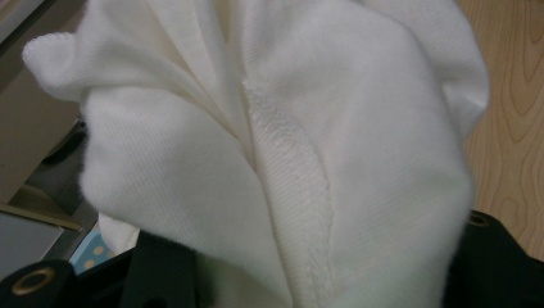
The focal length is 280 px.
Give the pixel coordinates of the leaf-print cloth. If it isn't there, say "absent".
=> absent
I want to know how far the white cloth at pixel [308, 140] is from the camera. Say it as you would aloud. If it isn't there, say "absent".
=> seven centimetres
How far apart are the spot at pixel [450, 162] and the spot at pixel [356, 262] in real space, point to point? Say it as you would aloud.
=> three centimetres
